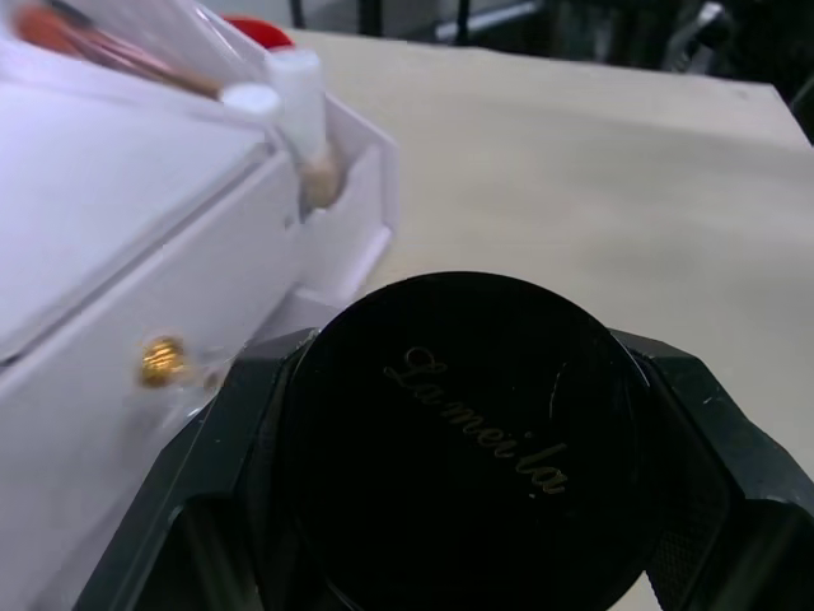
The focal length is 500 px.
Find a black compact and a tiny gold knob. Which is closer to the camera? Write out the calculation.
Black compact: at (471, 448), depth ~ 7.0 cm
Tiny gold knob: at (162, 359), depth ~ 12.6 cm
Comparison: 7.0 < 12.6
Answer: black compact
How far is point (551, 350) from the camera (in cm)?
7.5
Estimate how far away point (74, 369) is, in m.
0.11
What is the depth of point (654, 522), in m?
0.06
